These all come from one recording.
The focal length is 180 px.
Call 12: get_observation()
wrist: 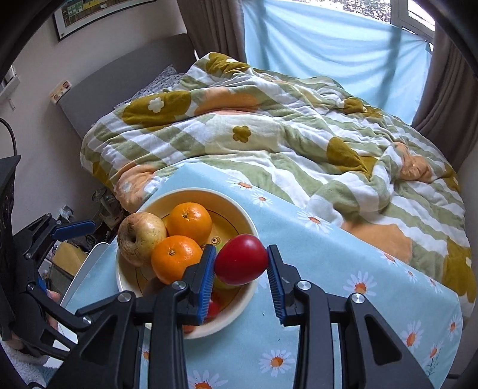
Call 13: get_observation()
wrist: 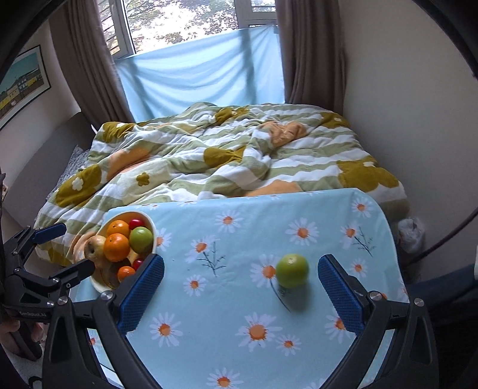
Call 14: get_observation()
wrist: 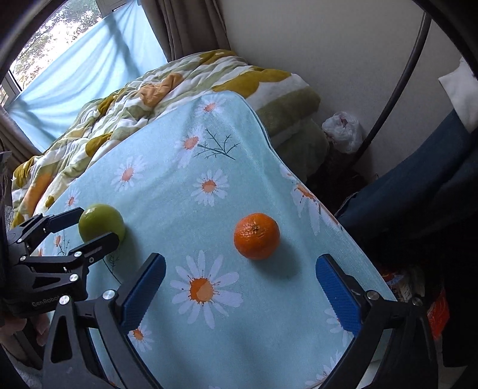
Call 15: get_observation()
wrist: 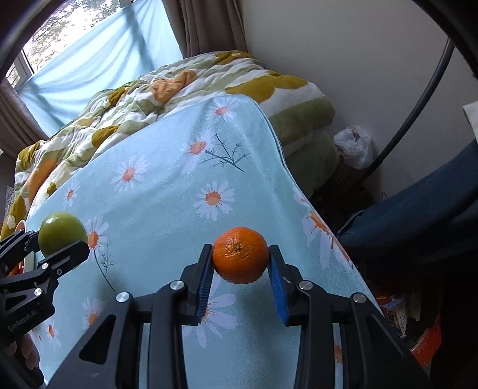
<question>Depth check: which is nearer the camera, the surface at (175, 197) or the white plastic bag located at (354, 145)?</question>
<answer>surface at (175, 197)</answer>
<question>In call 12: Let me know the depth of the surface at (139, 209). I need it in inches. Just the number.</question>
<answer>9.8</answer>
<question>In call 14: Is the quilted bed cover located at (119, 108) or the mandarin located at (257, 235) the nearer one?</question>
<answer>mandarin</answer>
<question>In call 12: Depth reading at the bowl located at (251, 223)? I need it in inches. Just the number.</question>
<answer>8.5</answer>
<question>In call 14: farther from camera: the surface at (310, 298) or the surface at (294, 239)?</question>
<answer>surface at (294, 239)</answer>
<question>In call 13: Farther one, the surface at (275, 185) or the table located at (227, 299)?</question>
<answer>surface at (275, 185)</answer>
